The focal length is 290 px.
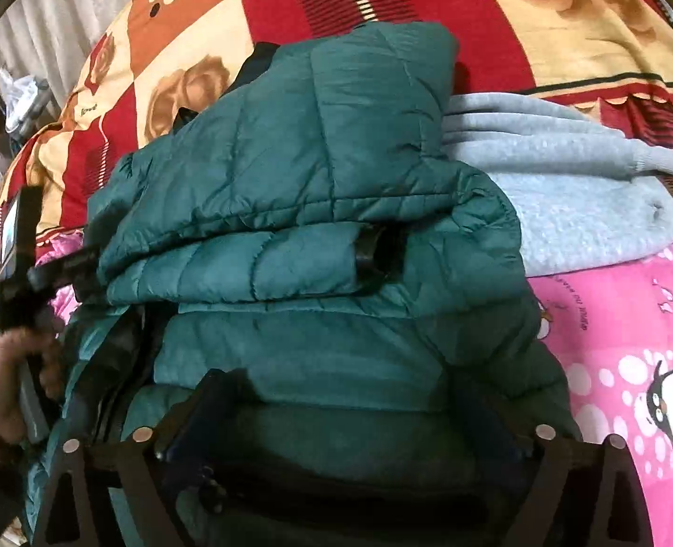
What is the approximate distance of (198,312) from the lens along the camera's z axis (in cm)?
15.0

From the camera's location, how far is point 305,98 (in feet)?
0.436

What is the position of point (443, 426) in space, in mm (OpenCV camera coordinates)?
(35, 50, 81)

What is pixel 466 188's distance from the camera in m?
0.136

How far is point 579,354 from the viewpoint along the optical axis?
0.097 m

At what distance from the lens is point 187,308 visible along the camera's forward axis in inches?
6.11

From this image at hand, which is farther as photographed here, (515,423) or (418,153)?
(418,153)

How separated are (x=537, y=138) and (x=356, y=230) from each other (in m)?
0.180

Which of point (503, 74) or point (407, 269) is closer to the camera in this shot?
point (407, 269)

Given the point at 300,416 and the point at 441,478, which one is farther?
the point at 300,416

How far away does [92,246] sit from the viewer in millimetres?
190

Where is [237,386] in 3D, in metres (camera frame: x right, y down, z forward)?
(-0.040, 0.045, 0.106)

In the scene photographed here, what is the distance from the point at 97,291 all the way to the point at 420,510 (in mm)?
267

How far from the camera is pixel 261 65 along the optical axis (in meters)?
0.230

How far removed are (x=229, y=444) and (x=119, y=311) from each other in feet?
0.539

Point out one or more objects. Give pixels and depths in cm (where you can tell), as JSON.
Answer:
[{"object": "jacket", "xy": [316, 169], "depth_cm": 13.0}, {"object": "grey sweatshirt", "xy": [571, 203], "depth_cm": 14.8}, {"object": "pink penguin blanket", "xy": [641, 359]}]

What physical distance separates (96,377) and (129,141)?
44.8 centimetres

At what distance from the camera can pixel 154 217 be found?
15.5 cm
